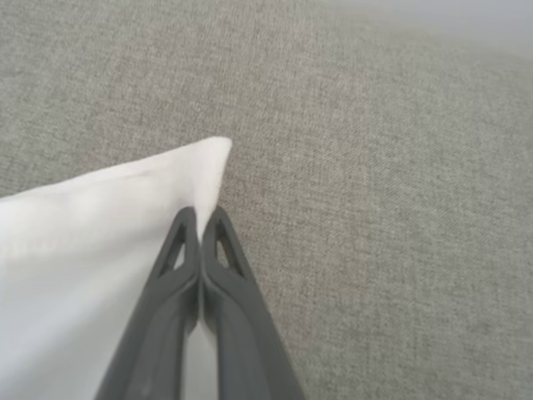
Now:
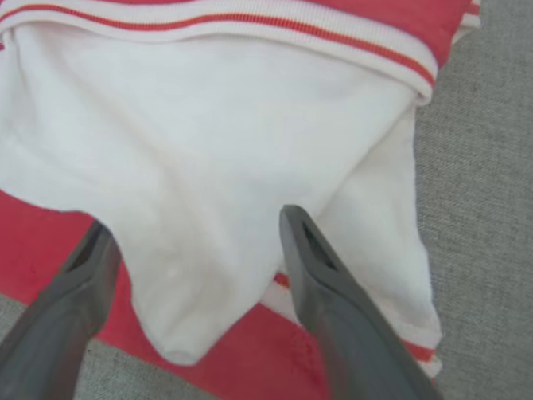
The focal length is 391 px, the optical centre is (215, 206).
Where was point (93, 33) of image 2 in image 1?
out of view
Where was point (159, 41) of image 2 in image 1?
out of view
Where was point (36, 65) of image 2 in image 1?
out of view
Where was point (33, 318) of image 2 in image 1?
on the gripper
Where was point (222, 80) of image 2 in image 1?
out of view
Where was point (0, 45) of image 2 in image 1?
out of view
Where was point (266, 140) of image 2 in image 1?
out of view
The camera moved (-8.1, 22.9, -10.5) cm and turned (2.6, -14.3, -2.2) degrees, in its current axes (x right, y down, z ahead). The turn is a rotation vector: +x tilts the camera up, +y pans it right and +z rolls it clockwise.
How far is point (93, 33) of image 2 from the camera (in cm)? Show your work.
Match in image 1: out of view, so can't triangulate
Estimated depth ~ 14.5 cm
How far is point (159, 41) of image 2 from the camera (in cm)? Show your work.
Match in image 1: out of view, so can't triangulate
Estimated depth ~ 14.0 cm
